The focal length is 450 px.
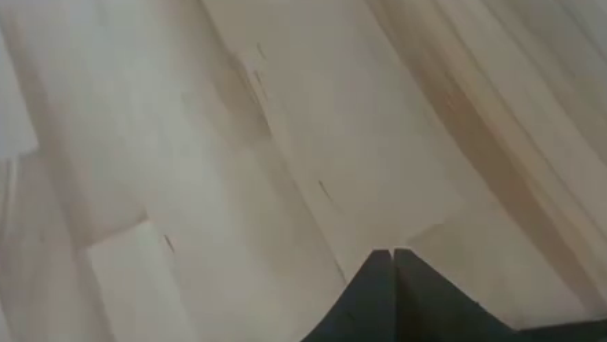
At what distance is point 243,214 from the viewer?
0.29m

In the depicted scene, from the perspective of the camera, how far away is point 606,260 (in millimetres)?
265

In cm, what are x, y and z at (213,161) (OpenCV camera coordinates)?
(-5.8, -0.6, 30.1)

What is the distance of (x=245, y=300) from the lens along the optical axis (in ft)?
0.87

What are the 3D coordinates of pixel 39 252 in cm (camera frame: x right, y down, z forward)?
(-15.8, 4.9, 28.3)

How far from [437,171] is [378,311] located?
235 mm

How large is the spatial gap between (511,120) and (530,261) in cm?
10.1

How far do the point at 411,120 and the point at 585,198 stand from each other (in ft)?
0.43

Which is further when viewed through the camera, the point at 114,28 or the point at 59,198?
the point at 114,28

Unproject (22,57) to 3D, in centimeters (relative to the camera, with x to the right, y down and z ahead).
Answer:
(-19.6, -8.0, 33.8)

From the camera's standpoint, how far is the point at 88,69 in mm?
332

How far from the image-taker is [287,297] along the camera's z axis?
26.5cm

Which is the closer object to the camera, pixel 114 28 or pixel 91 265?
pixel 91 265

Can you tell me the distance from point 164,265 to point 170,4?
198mm

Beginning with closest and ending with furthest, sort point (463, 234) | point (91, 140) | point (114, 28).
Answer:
point (463, 234), point (91, 140), point (114, 28)

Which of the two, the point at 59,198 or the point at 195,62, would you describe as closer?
the point at 59,198

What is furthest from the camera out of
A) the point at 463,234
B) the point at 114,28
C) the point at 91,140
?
the point at 114,28

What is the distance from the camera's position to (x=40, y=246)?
285mm

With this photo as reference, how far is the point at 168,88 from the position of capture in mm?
323

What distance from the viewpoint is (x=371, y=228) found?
0.28m

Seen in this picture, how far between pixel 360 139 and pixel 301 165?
0.04 m

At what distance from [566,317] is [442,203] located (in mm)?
103

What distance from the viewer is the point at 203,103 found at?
318mm
